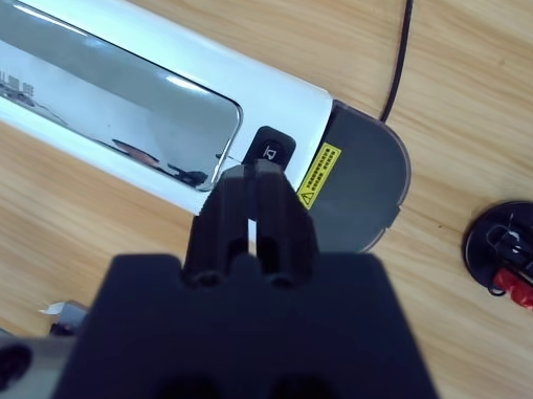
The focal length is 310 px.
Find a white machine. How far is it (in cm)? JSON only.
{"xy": [145, 98], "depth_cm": 15.4}
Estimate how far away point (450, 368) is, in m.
0.396
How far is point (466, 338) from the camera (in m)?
0.387
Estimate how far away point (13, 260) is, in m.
0.444
